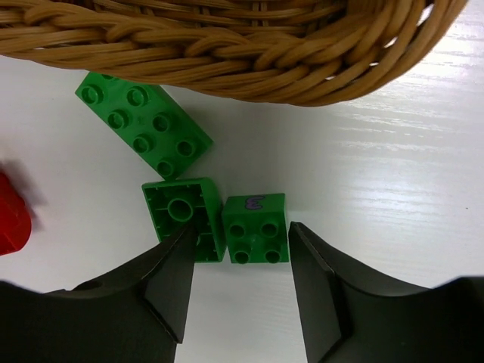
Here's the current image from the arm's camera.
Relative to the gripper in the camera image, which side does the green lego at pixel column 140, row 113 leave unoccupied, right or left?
Right.
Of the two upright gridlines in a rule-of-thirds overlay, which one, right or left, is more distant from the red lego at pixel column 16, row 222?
Right.
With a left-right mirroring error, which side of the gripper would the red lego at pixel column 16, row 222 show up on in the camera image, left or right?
Right.
